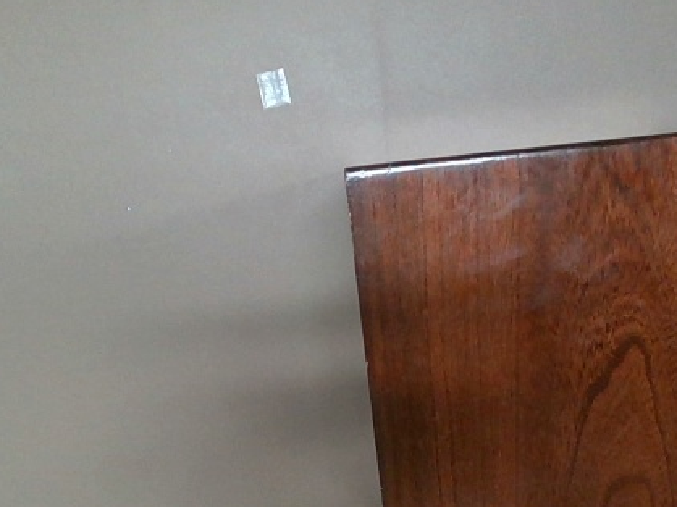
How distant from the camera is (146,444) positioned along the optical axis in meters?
0.596

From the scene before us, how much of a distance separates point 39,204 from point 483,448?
438 millimetres

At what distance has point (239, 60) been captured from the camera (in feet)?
1.799

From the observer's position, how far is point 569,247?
349mm

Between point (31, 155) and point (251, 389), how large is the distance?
284 mm

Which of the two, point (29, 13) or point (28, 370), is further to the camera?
point (28, 370)

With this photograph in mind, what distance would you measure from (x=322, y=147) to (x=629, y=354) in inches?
12.21

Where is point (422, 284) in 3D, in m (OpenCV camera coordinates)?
(0.048, 0.018, 0.355)

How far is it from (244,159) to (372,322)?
0.255 meters

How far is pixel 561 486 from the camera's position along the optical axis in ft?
1.208

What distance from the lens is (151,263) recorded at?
57.4 centimetres

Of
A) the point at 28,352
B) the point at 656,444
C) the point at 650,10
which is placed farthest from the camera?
the point at 28,352

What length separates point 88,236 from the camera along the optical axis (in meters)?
0.572

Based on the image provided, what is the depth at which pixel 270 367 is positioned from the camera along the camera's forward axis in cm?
58.2

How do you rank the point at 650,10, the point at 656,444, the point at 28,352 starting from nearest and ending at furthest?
the point at 656,444
the point at 650,10
the point at 28,352

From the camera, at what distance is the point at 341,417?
1.921ft

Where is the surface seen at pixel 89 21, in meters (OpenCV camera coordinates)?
(-0.209, -0.194, 0.549)

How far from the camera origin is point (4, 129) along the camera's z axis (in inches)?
22.15

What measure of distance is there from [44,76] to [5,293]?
19.6 cm

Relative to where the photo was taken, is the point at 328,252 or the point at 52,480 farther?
the point at 52,480

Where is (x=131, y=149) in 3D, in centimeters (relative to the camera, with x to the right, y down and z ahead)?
(-18.0, -9.0, 56.1)

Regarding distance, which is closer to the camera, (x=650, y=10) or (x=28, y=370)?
(x=650, y=10)

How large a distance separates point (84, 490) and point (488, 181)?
0.499 m
